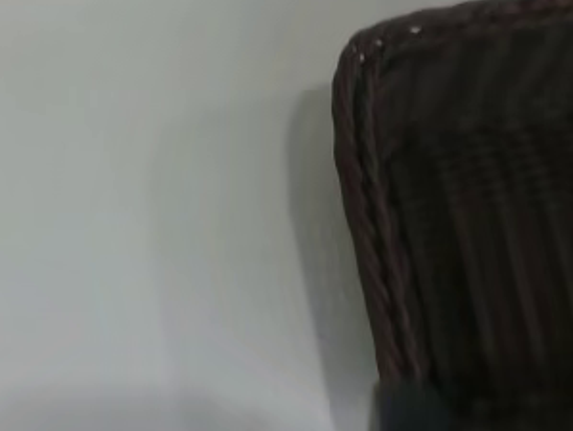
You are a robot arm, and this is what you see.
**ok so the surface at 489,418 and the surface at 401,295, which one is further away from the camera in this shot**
The surface at 489,418.

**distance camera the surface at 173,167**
54.7 cm.

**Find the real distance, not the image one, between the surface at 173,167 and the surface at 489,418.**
18.1 cm.

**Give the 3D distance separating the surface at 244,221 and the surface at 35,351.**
11.2 cm.

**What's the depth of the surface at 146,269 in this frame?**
53.6 cm.

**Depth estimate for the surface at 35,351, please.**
52.4 cm.

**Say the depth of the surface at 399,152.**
53.6 cm.

